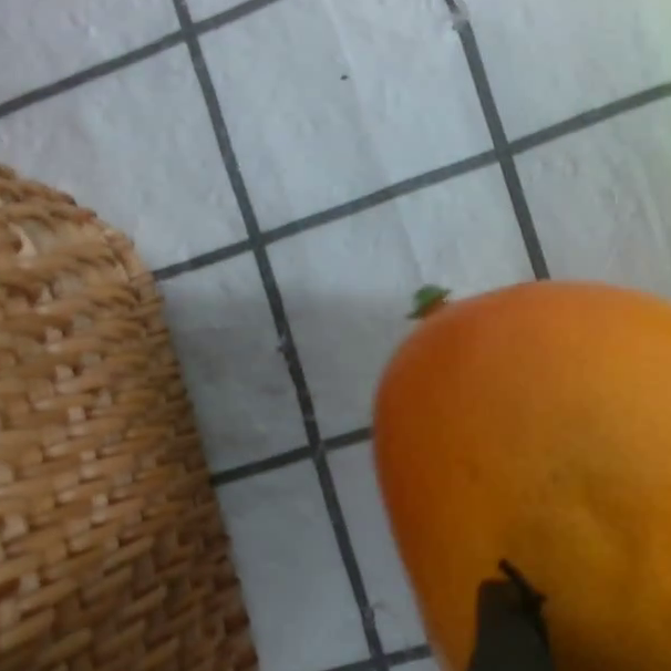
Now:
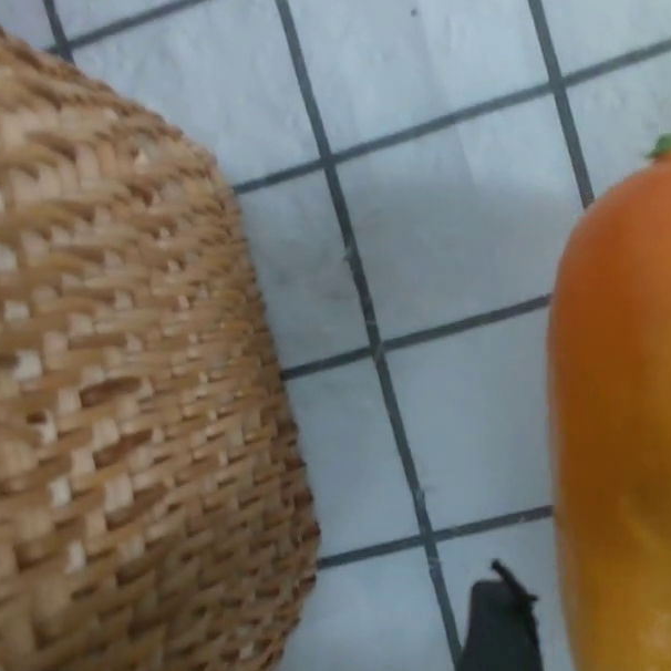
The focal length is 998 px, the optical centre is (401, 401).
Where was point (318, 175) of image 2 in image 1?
[247, 257]
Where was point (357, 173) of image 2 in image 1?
[289, 254]
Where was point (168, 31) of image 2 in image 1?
[79, 103]
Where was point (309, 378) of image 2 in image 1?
[243, 482]
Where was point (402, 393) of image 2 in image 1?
[345, 497]
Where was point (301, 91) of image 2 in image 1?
[225, 166]
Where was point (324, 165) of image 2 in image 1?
[253, 246]
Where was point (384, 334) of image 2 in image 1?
[324, 432]
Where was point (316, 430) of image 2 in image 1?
[251, 541]
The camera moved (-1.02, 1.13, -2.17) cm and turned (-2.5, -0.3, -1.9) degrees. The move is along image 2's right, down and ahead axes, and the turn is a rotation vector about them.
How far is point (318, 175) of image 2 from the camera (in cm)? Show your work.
Same point in image 1: (247, 257)
Lens distortion: small
Corrected for the turn = (247, 257) rotated by (2.5, 0.3, 1.9) degrees = (257, 207)
Disparity in x = 257 - 318 = -61 px
Pixels from centre = 257 - 401 = -144 px
Depth = (focal length · move right - pixels from centre · move ahead) / disparity = (998 · (-1.02) - (-144) · (-2.17)) / (-61) = (-1017.96 - 312.48) / (-61) = -1330.44 / (-61) = 21.8 cm
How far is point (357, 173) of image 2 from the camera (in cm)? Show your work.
Same point in image 1: (289, 254)
Lens distortion: small
Corrected for the turn = (289, 254) rotated by (2.5, 0.3, 1.9) degrees = (299, 206)
Disparity in x = 299 - 357 = -58 px
Pixels from centre = 299 - 401 = -102 px
Depth = (focal length · move right - pixels from centre · move ahead) / disparity = (998 · (-1.02) - (-102) · (-2.17)) / (-58) = (-1017.96 - 221.34) / (-58) = -1239.3 / (-58) = 21.4 cm
